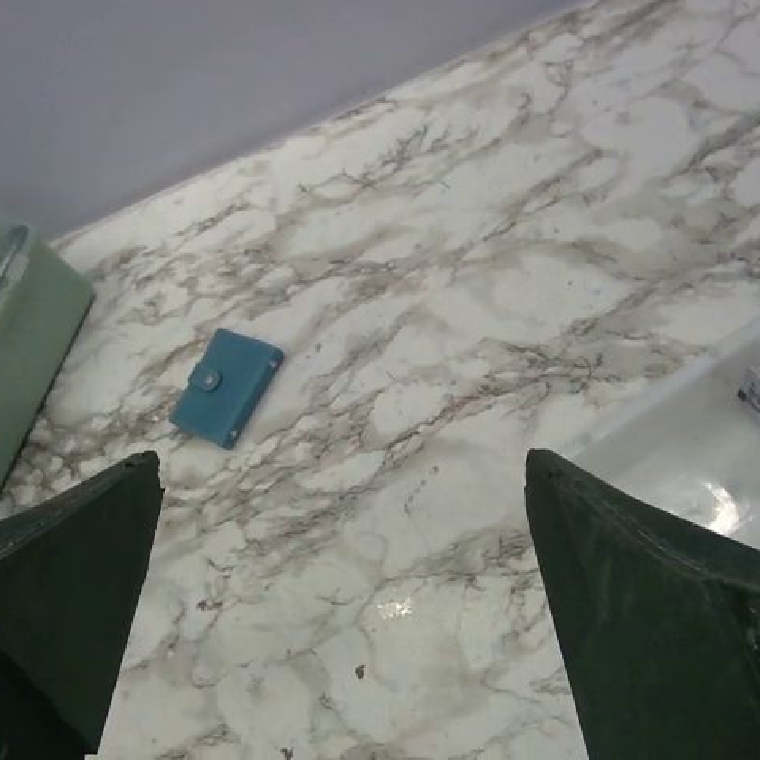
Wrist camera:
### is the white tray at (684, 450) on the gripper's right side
yes

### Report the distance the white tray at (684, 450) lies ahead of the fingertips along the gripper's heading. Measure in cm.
The white tray at (684, 450) is 15.5 centimeters ahead.

